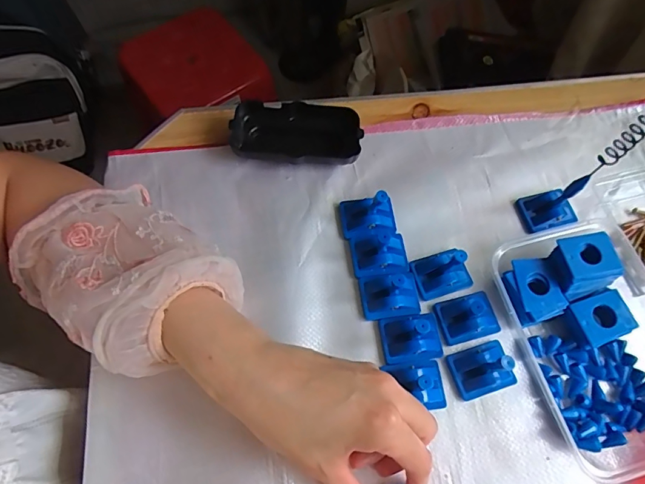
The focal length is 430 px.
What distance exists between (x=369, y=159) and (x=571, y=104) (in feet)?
0.727

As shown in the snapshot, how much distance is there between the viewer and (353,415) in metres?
0.241

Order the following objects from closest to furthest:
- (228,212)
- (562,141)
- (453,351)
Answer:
(453,351)
(228,212)
(562,141)

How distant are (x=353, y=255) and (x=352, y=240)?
0.012m

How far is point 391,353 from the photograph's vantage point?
1.048 ft

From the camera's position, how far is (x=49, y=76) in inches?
41.79

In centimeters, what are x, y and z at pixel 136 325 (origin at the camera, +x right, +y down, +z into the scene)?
(-11.0, 4.9, 25.4)

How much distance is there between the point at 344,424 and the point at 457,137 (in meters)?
0.283

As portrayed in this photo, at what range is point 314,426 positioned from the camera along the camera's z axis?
0.246 m

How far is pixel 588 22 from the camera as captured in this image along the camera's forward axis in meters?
0.723

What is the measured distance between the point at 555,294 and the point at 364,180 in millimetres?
178

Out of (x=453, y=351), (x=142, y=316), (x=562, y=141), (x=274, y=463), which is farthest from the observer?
(x=562, y=141)

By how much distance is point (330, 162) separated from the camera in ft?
1.217

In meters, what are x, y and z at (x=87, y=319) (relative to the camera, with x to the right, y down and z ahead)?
(-0.137, 0.045, 0.251)

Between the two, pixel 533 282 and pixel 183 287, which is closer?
pixel 183 287

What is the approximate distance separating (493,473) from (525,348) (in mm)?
93

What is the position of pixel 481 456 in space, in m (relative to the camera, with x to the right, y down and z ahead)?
(0.112, 0.151, 0.302)

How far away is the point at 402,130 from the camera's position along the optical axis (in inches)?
16.00

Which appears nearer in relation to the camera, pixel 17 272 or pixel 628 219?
pixel 17 272

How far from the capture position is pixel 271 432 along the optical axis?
253mm

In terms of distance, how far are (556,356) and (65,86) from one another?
123.3 cm

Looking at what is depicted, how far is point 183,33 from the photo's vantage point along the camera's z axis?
0.957 meters

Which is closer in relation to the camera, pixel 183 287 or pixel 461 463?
pixel 183 287
